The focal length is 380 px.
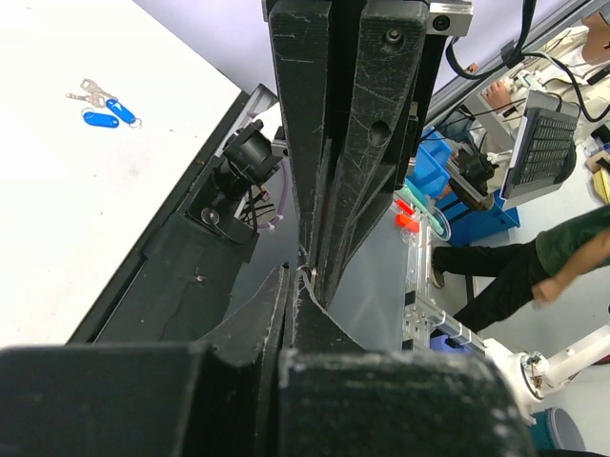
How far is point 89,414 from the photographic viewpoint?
0.099ft

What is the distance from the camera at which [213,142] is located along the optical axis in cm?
66.8

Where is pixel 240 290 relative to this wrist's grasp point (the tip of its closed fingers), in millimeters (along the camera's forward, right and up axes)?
(427, -91, -72)

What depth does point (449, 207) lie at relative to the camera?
1921mm

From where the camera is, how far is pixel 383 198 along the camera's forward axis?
0.650 ft

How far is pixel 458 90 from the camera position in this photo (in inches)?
27.02

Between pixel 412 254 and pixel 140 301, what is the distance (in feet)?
2.12

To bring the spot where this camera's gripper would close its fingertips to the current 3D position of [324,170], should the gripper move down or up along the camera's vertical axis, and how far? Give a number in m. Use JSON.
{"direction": "up", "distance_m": 0.043}

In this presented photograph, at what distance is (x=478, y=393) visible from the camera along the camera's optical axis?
3.1 centimetres

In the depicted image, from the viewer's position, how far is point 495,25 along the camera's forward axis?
621mm

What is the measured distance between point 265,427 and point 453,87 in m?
0.76

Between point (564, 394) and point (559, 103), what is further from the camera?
point (564, 394)

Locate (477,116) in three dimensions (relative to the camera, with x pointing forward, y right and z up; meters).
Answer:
(0.749, 0.350, 0.234)

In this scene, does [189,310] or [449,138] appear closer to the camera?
[189,310]

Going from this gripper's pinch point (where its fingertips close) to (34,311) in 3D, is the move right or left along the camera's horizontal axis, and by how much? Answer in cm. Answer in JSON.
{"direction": "left", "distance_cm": 28.7}

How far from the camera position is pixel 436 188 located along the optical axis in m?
1.08

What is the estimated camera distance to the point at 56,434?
0.03 meters

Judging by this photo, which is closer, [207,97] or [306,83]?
[306,83]

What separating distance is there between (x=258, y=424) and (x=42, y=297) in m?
0.45

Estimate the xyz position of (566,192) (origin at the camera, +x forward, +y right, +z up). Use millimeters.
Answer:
(2367, 1684, 256)

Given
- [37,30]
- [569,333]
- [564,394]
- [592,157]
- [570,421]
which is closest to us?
[37,30]

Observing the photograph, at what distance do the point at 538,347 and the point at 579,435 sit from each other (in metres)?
0.49

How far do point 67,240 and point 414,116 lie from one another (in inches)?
17.61

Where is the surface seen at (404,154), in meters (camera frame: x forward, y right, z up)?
(0.185, 0.050, 0.039)

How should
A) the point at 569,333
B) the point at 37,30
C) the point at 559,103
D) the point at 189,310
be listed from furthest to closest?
the point at 569,333 → the point at 559,103 → the point at 37,30 → the point at 189,310

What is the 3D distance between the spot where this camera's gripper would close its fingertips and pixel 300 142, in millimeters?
54

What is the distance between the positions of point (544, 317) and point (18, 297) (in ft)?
7.79
